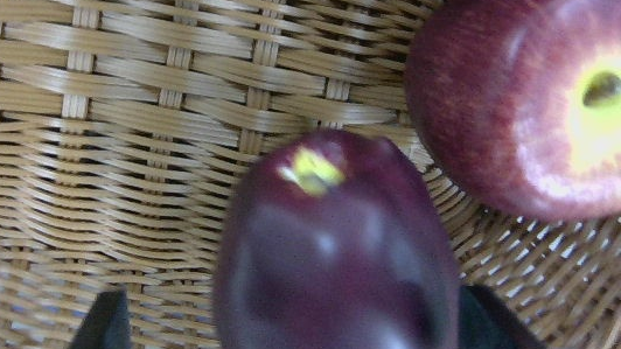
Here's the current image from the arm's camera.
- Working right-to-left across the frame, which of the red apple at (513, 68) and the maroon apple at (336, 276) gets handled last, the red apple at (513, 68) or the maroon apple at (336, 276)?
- the maroon apple
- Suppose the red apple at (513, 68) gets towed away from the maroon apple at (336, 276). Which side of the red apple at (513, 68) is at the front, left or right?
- right
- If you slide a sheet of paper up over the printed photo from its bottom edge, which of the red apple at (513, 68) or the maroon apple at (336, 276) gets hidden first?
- the maroon apple
